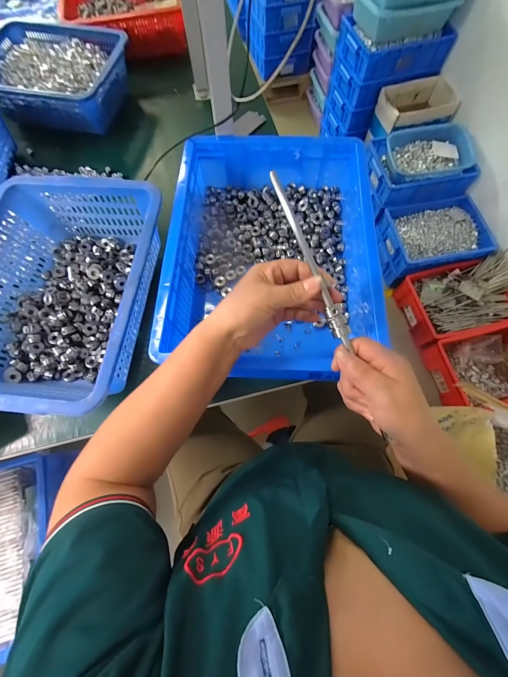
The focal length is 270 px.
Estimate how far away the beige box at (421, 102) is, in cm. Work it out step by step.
Edges: (373, 123), (460, 101)
True span ≈ 42.3 cm
Span in the image = √((460 − 373)² + (123 − 101)²) = 90 px
Distance = focal length × true span ÷ span in the image = 270 × 42.3 ÷ 90 = 126.9 cm
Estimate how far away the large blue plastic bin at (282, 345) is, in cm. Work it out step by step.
Edges: (270, 136), (270, 378)
True span ≈ 40.2 cm
Span in the image = 378 − 136 = 242 px
Distance = focal length × true span ÷ span in the image = 270 × 40.2 ÷ 242 = 44.9 cm
